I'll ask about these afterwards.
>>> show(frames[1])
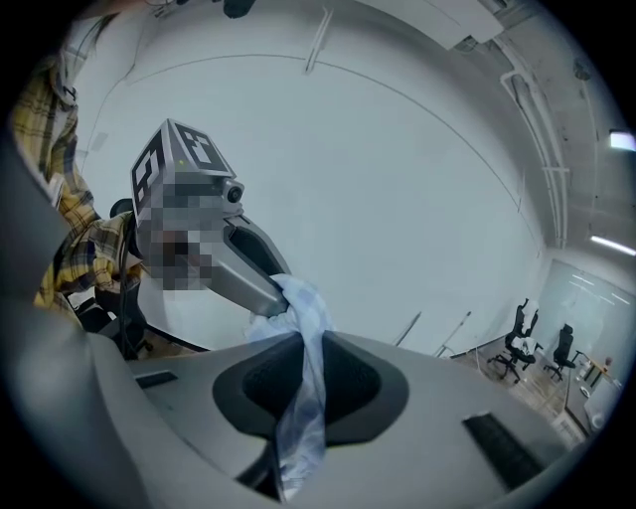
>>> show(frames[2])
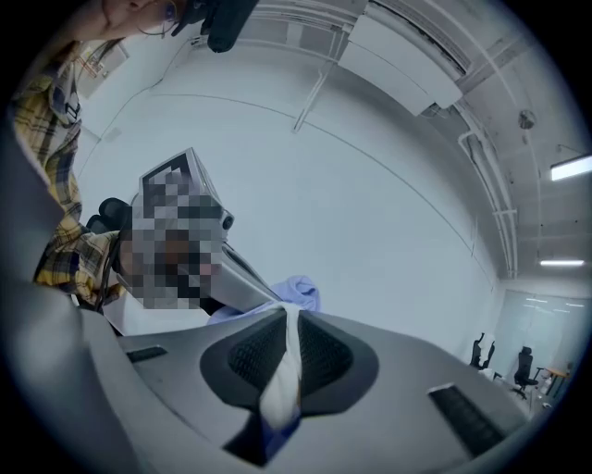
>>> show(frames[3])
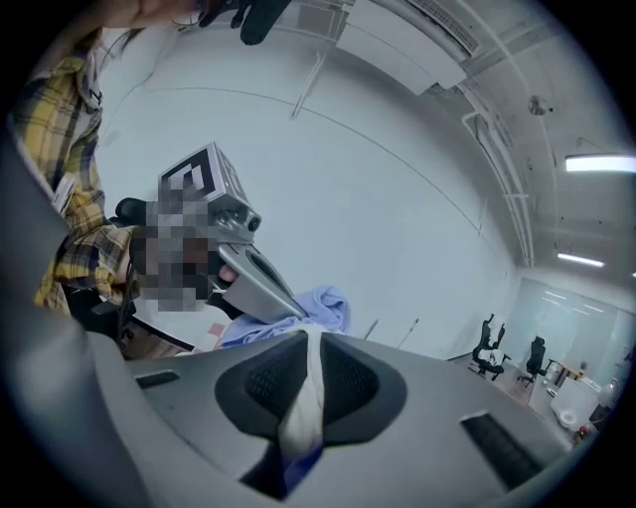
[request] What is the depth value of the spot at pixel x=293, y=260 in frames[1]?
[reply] 30.6 inches
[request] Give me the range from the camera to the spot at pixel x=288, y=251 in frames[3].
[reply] 38.0 inches
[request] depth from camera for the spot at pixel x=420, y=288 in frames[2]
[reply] 35.4 inches
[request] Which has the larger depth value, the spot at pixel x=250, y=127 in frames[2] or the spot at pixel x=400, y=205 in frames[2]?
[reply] the spot at pixel x=400, y=205 in frames[2]
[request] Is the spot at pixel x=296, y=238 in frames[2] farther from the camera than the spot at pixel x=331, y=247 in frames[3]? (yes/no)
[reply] no
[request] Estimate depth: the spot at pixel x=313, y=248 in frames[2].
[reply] 29.8 inches
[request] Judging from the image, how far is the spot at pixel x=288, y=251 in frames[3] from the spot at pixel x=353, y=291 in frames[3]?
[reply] 22.8 inches
